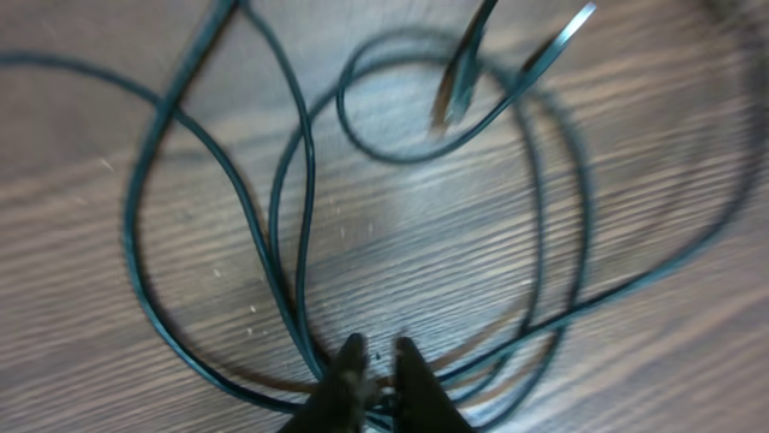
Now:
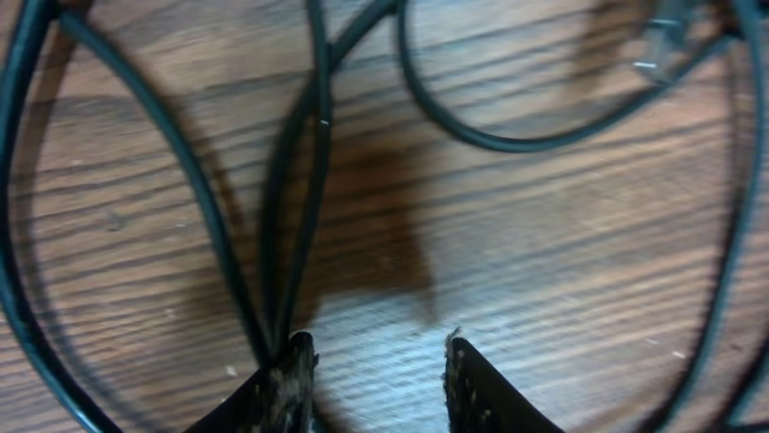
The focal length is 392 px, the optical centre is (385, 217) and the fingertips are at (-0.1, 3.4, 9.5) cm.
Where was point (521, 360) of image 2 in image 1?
[430, 291]
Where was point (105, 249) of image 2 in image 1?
[181, 235]
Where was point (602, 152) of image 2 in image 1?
[456, 162]
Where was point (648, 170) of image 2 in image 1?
[484, 170]
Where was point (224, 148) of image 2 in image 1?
[250, 172]
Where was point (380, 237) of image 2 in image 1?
[338, 218]
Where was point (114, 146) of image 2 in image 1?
[188, 174]
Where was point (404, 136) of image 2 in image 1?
[347, 159]
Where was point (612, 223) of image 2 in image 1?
[470, 201]
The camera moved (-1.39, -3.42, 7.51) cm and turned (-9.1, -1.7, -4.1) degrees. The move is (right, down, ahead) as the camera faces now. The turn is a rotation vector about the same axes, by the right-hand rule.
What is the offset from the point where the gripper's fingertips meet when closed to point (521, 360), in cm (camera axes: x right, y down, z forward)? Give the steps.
Same point in image 1: (430, 291)
Lens distortion: small
With the camera's turn undone = (430, 291) rotated by (9.1, 1.7, 4.1) degrees = (438, 231)
Disparity in y = 231 - 360 = -129 px
Pixels from centre = 231 - 217 = 14 px
Depth = (focal length · move down - pixels from centre · move ahead) / disparity = (392 · (-3.42) - 14 · 7.51) / (-129) = (-1340.64 - 105.14) / (-129) = -1445.78 / (-129) = 11.2 cm
Right of the camera = (x - centre x) · depth / focal length = (521 - 385) · 11.2 / 392 = 3.9 cm
Down from the camera = (y - centre y) · depth / focal length = (360 - 217) · 11.2 / 392 = 4.1 cm
Offset = (right, down, depth) - fingertips = (3.9, 4.1, 11.2) - (-0.1, 3.4, 9.5) = (4.0, 0.7, 1.7) cm
Would closing now pinch that exact spot? maybe
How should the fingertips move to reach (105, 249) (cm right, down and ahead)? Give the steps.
Same point in image 1: (181, 235)
Lens distortion: small
With the camera's turn undone = (181, 235) rotated by (9.1, 1.7, 4.1) degrees = (195, 159)
Disparity in x = 195 - 105 = 90 px
Pixels from centre = 195 - 385 = -190 px
Depth = (focal length · move right - pixels from centre · move ahead) / disparity = (392 · (-1.39) - (-190) · 7.51) / 90 = (-544.88 - (-1426.9)) / 90 = 882.02 / 90 = 9.8 cm
Right of the camera = (x - centre x) · depth / focal length = (105 - 385) · 9.8 / 392 = -7.0 cm
Down from the camera = (y - centre y) · depth / focal length = (249 - 217) · 9.8 / 392 = 0.8 cm
Offset = (right, down, depth) - fingertips = (-7.0, 0.8, 9.8) - (-0.1, 3.4, 9.5) = (-6.9, -2.6, 0.3) cm
Would closing now pinch that exact spot? no
